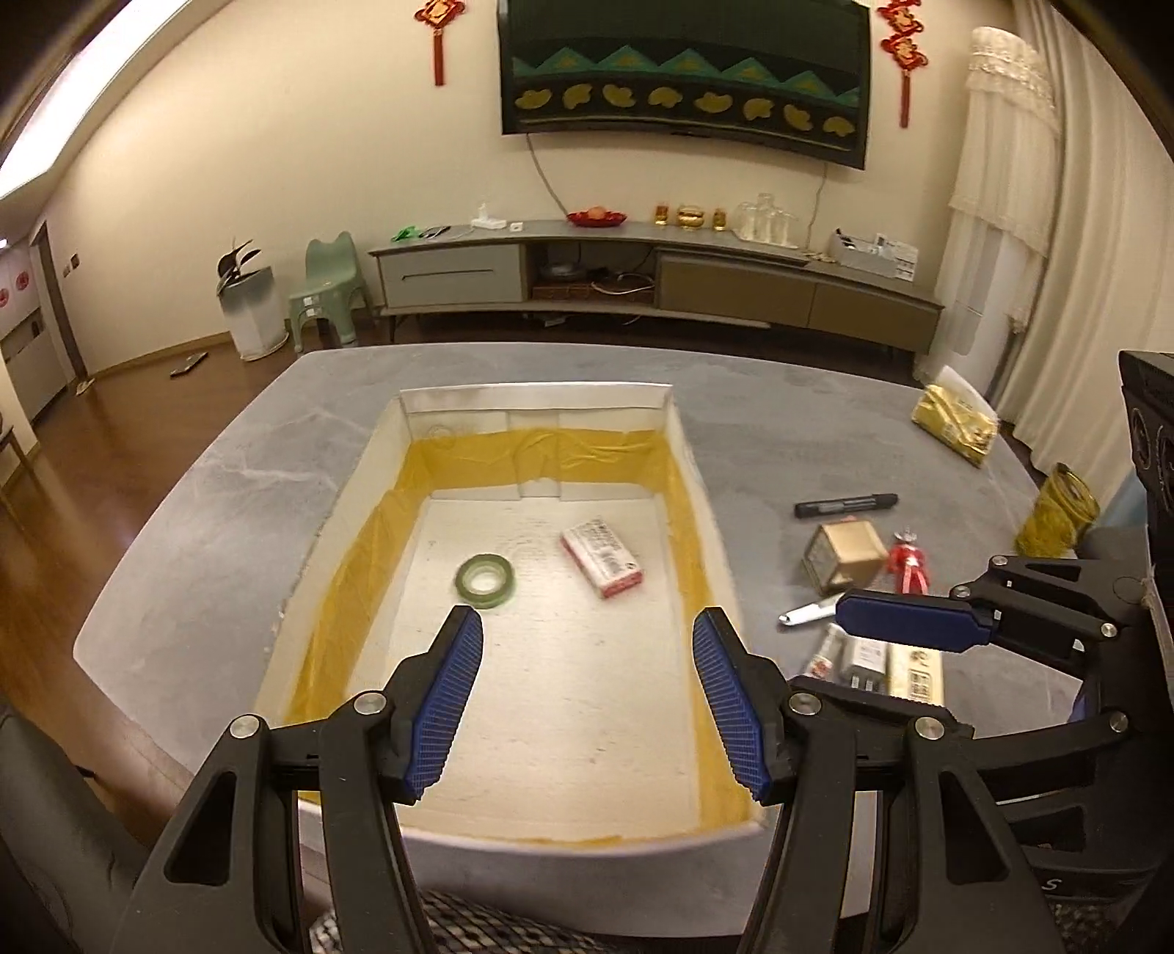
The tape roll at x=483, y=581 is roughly 4.7 cm across.
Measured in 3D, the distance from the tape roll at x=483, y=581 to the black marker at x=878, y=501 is 39.5 cm.
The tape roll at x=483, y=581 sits 34.8 cm from the camera.
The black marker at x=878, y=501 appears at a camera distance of 40.0 cm.
